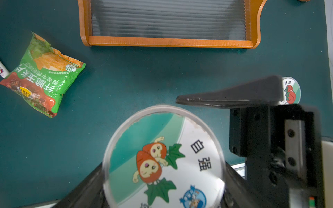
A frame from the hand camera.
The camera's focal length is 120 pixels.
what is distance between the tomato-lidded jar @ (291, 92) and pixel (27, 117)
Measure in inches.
They're about 26.4 inches apart.
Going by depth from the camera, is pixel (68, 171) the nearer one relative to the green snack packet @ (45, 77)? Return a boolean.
false
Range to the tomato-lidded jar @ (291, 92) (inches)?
Estimated at 11.9 inches.
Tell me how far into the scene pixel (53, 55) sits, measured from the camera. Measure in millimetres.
It's 265 millimetres away.
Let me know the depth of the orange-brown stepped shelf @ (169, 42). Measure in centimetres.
The depth is 32.5 centimetres.
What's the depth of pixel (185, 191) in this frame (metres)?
Looks like 0.064 metres.
